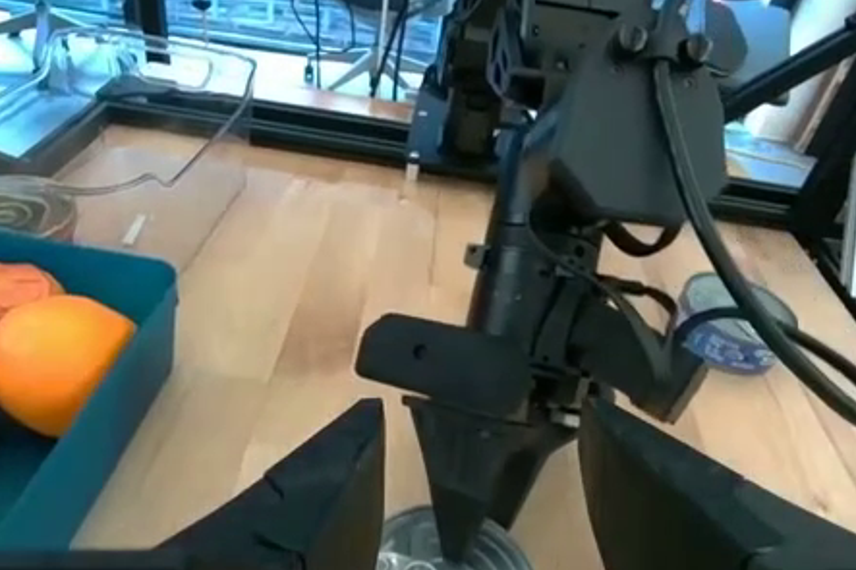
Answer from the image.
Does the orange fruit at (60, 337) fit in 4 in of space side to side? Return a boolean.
true
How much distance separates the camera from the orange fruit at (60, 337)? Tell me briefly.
Looking through the camera, the orange fruit at (60, 337) is about 31.4 cm away.
